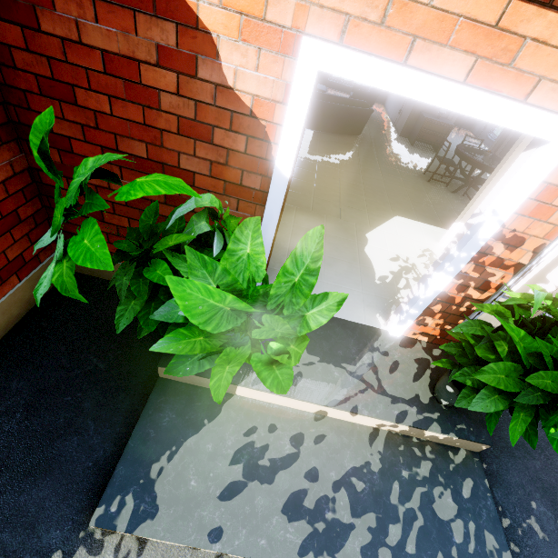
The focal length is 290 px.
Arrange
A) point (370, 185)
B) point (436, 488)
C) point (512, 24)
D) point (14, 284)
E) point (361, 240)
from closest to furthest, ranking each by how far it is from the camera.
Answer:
point (512, 24)
point (436, 488)
point (14, 284)
point (361, 240)
point (370, 185)

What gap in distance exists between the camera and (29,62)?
6.20ft

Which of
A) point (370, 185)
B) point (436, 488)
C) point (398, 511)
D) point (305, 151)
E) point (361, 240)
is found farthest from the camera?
point (305, 151)

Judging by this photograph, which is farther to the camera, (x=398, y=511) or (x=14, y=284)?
(x=14, y=284)

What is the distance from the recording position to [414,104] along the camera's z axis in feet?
27.7

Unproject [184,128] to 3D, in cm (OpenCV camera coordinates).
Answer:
(-67, -106, 204)

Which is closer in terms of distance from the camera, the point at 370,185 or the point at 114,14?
the point at 114,14

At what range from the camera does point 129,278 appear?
1.64 m

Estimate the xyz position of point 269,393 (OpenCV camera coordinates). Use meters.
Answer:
(-0.08, 0.98, 2.50)

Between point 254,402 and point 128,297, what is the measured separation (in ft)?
4.70

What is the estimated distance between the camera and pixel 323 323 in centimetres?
137

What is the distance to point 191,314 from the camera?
906mm

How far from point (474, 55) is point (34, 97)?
2.83m

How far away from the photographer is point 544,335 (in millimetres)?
2048

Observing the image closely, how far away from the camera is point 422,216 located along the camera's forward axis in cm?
545

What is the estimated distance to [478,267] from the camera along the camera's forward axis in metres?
2.50

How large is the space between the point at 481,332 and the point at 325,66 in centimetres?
213

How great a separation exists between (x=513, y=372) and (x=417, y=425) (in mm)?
1000

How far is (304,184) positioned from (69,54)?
3.91 meters

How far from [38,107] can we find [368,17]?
7.48 ft

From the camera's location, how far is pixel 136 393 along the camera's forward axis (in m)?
2.56

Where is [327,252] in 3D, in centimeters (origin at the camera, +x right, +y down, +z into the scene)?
(67, -37, 402)
